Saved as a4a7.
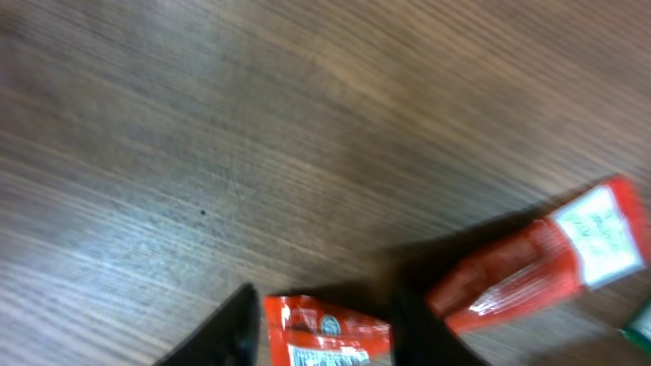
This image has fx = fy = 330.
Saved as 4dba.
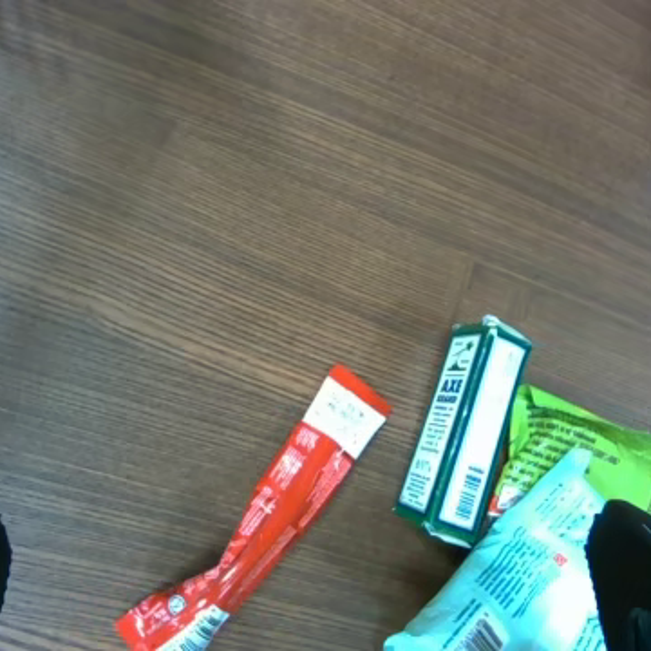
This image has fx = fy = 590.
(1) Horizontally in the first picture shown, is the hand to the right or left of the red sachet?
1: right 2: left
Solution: 2
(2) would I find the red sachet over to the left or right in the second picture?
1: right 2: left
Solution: 2
